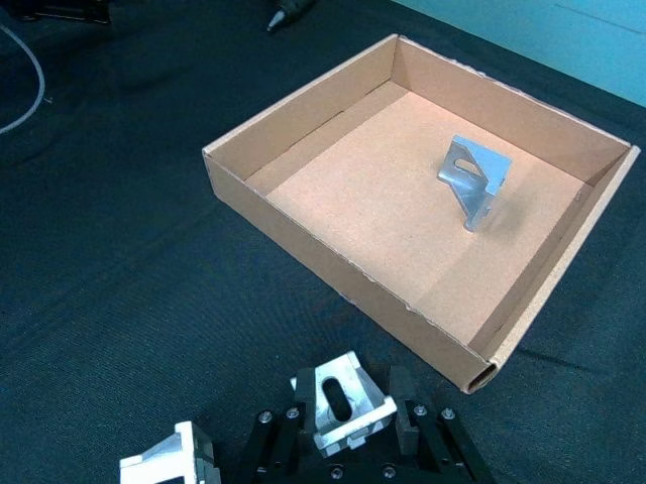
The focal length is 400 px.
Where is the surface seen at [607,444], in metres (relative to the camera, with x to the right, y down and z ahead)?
(0.138, 0.098, 0.191)

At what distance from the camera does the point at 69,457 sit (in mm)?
177

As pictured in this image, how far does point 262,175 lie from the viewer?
0.923 feet

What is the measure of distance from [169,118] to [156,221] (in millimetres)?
105

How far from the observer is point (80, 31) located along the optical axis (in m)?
0.379

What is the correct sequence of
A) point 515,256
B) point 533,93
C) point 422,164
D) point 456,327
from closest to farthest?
point 456,327
point 515,256
point 422,164
point 533,93

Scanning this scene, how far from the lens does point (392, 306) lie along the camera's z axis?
0.196 meters

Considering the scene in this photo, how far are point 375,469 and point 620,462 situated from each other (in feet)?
0.503

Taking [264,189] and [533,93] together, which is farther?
[533,93]

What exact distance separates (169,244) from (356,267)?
123mm

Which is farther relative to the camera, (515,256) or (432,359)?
(515,256)

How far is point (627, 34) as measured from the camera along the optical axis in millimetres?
541

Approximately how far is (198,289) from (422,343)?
127 millimetres

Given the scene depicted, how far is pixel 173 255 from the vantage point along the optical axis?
24.1 cm

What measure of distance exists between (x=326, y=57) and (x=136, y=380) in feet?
1.045

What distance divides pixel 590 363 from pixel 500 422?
6.6 cm

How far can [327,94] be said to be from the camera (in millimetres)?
299

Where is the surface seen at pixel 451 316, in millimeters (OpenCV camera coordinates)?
(73, 41, 224)

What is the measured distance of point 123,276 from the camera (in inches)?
9.10

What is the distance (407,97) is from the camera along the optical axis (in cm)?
34.3

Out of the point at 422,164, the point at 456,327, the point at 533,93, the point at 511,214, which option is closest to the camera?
the point at 456,327

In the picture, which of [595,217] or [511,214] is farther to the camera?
[511,214]

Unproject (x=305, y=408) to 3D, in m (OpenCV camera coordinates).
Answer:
(-0.006, 0.059, 0.141)
